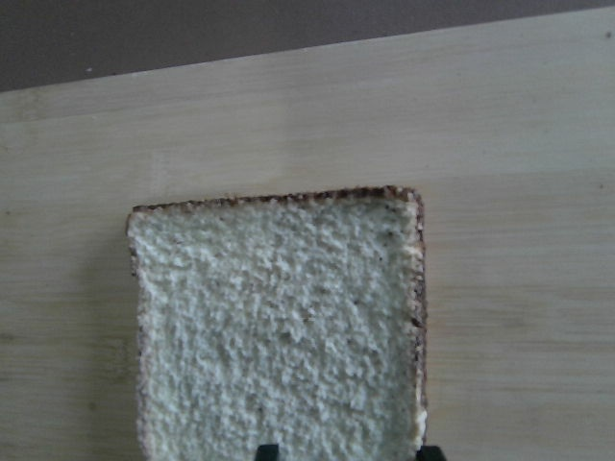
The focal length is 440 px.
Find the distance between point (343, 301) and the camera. 15.2cm
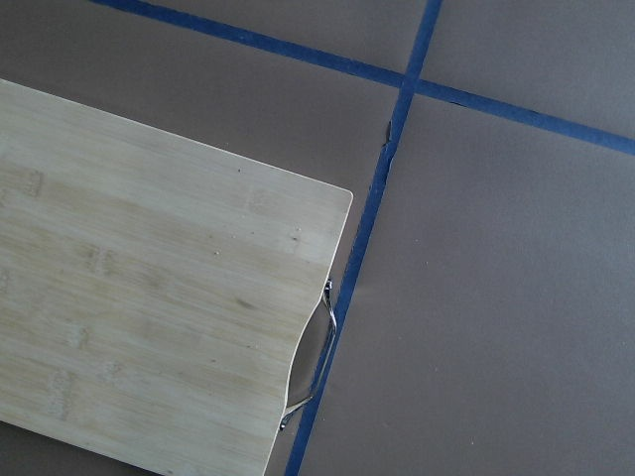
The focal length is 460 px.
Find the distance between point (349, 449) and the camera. 34.4cm
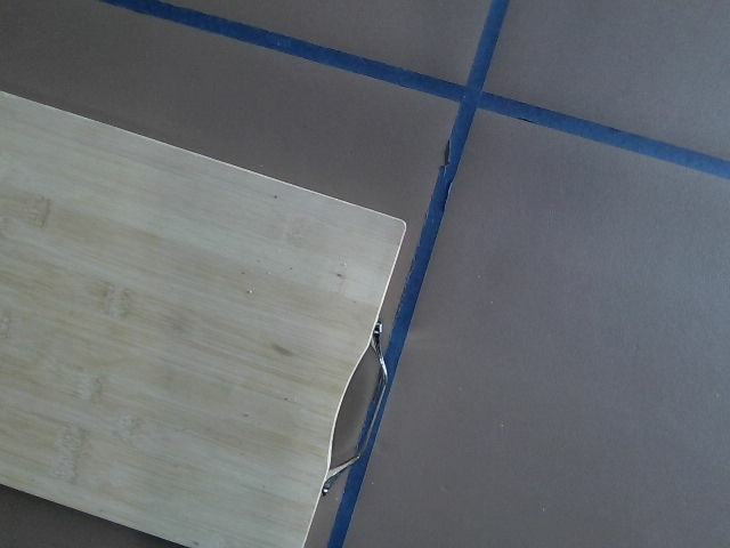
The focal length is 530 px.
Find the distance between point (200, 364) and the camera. 32.6cm
